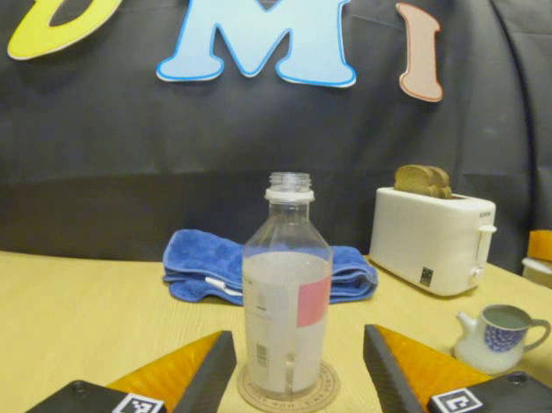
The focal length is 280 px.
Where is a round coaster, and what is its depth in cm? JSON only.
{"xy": [313, 400], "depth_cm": 18.4}
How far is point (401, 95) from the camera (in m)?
0.54
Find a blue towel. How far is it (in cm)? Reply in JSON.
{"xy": [202, 256], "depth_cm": 42.7}
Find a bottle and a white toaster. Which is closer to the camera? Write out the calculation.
Bottle: pixel (289, 256), depth ~ 16.4 cm
White toaster: pixel (430, 243), depth ~ 39.4 cm
Depths: 16.4 < 39.4
Closer: bottle
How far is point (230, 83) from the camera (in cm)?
44.3
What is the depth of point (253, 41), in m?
0.43
